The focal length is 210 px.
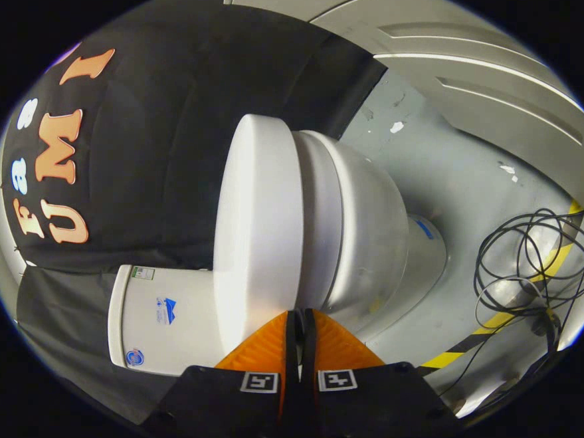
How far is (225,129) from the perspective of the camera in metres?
0.85

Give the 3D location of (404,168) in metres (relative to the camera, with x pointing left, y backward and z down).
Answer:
(-0.363, -0.606, -0.190)

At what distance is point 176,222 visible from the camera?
1.09 meters

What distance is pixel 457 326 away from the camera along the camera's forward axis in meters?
0.31

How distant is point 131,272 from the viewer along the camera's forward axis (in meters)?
0.48

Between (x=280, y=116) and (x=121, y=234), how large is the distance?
45.65 inches

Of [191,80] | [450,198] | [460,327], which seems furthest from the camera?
[191,80]

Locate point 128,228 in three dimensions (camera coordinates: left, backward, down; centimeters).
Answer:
(94.3, -96.0, 6.0)

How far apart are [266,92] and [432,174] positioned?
30.62 inches

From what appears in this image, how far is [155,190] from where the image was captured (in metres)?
0.90

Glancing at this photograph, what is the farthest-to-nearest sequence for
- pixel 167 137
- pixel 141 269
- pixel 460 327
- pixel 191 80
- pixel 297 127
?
pixel 297 127 → pixel 167 137 → pixel 191 80 → pixel 141 269 → pixel 460 327

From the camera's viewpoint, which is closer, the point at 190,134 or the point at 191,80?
the point at 191,80

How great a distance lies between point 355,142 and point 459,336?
933mm

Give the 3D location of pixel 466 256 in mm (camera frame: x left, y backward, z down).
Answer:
(-403, -366, 97)

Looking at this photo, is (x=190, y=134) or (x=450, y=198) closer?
(x=450, y=198)

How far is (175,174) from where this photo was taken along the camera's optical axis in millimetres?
902

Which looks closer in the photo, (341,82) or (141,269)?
(141,269)

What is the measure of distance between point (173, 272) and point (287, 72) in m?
1.01

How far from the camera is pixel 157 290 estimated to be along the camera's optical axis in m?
0.47

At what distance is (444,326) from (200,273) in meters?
0.68

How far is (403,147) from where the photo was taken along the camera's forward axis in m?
0.62

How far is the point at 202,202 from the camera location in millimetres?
1074

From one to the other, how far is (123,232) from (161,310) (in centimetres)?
86.3
